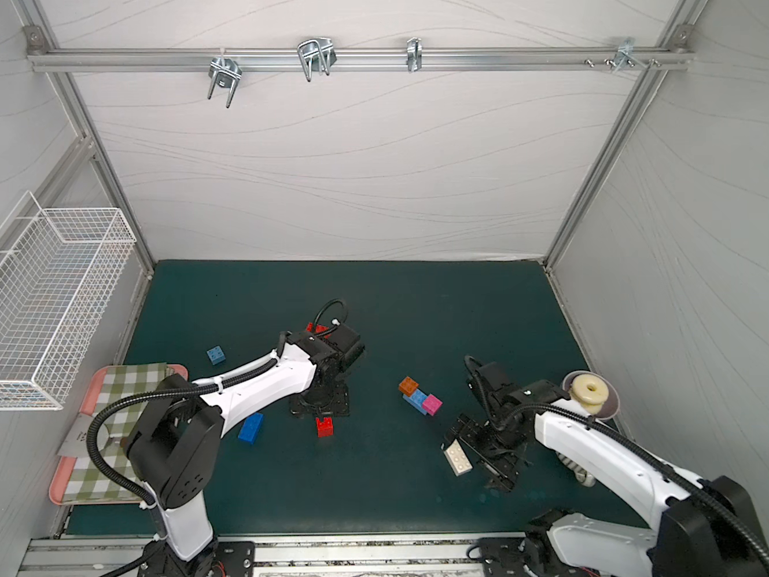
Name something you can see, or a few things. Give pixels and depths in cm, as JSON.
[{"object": "orange lego brick", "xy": [407, 386], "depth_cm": 94.3}, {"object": "pink lego brick", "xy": [431, 404], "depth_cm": 92.0}, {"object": "metal bracket clamp", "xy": [625, 54], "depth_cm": 78.5}, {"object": "white wire basket", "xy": [4, 337], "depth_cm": 67.8}, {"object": "aluminium top crossbar", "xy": [36, 58], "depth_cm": 77.9}, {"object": "metal ring clamp", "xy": [414, 57], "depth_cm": 79.8}]
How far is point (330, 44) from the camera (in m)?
0.78
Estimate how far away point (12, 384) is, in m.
0.55
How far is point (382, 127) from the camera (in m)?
0.95
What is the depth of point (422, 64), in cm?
79.5
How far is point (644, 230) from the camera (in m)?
0.92
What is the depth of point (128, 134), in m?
0.96
